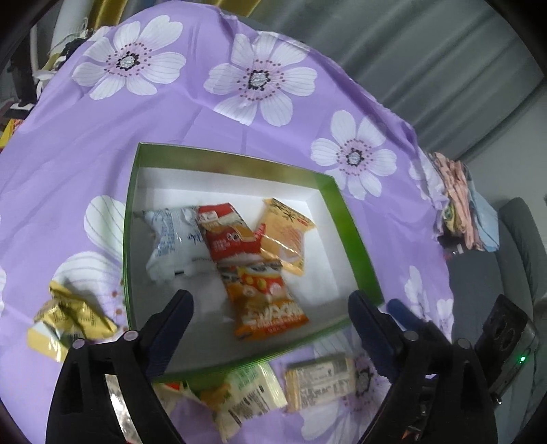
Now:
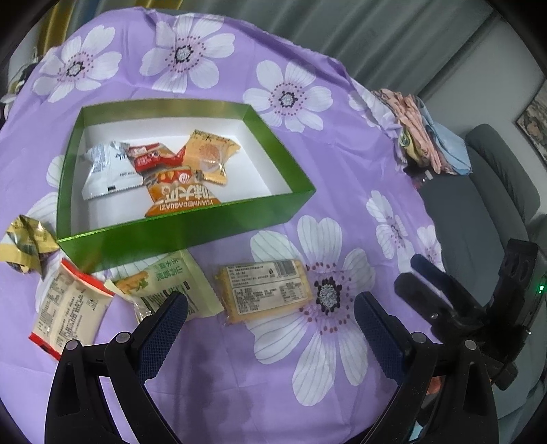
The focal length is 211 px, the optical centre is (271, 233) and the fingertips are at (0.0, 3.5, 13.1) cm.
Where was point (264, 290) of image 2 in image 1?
[322, 388]
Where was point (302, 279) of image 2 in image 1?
[351, 375]
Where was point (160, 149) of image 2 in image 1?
[236, 223]
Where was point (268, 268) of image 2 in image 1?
[328, 368]
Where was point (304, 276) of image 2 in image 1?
[352, 371]
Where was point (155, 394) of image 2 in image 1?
out of view
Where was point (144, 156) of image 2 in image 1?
[221, 237]
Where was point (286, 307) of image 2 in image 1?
[333, 398]
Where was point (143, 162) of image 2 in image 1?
[221, 247]
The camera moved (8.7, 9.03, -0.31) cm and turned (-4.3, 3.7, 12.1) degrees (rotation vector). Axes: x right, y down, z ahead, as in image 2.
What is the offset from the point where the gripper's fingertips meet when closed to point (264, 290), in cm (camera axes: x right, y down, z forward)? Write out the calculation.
Same point in image 1: (322, 388)
Lens distortion: too large to triangulate
Depth ≈ 20.7 cm
Right of the camera ≈ -0.7 cm
Down from the camera ≈ 5.8 cm
From the fingertips = (right, down, depth) − fingertips = (-0.7, 5.8, 20.7) − (0.0, 3.5, 13.1) = (-0.7, 2.3, 7.6) cm
Between the fingers? no
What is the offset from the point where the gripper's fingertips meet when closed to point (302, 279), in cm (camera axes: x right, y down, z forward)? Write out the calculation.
Same point in image 1: (351, 375)
Lens distortion: too large to triangulate
Depth ≈ 23.3 cm
Right of the camera ≈ 3.5 cm
Down from the camera ≈ 5.3 cm
From the fingertips = (right, down, depth) − fingertips = (3.5, 5.3, 23.3) − (0.0, 3.5, 13.1) = (3.5, 1.8, 10.2) cm
Between the fingers? no
